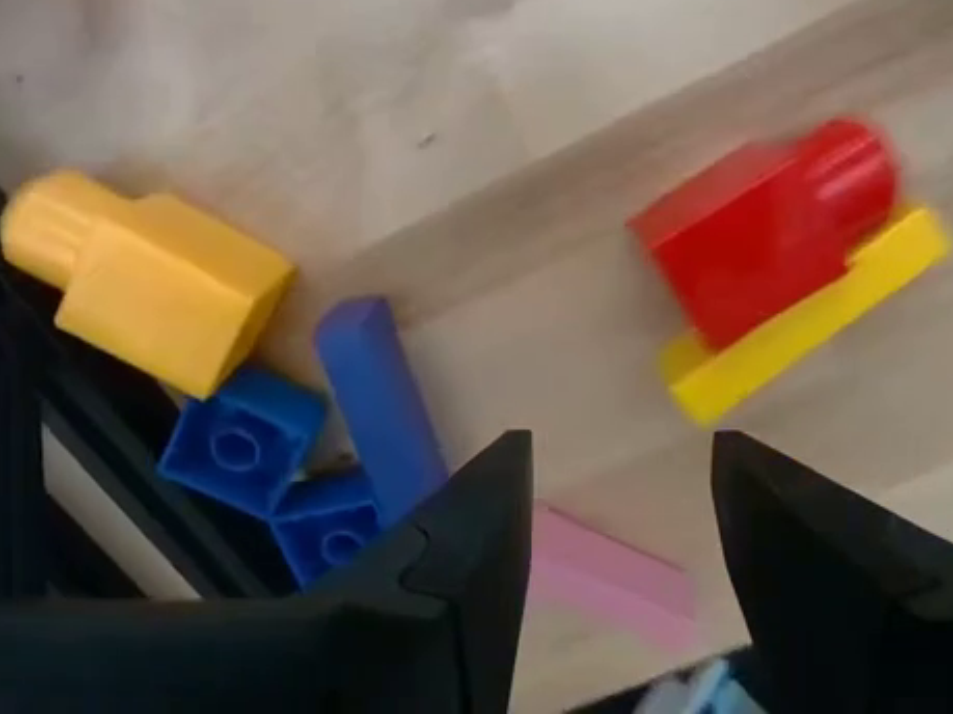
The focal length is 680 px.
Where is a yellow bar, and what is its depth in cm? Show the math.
Position in the image: (808, 320)
Endpoints: (673, 396), (931, 211)
Size in pixels = √((931 − 673)² + (396 − 211)²) = 317 px
True size ≈ 7.5 cm
Depth = focal length × true size / size in pixels = 680 × 7.5 / 317 = 16.1 cm
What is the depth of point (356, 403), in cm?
17.3
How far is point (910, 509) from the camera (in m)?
0.22
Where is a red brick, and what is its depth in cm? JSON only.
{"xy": [767, 216], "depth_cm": 14.9}
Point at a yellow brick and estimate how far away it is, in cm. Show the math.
Position in the image: (156, 279)
Endpoints: (94, 345), (175, 196)
Size in pixels = √((175 − 94)² + (345 − 196)²) = 170 px
True size ≈ 4.2 cm
Depth = focal length × true size / size in pixels = 680 × 4.2 / 170 = 16.8 cm
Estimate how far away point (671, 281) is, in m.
0.15
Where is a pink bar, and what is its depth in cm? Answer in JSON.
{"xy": [601, 571], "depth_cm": 21.4}
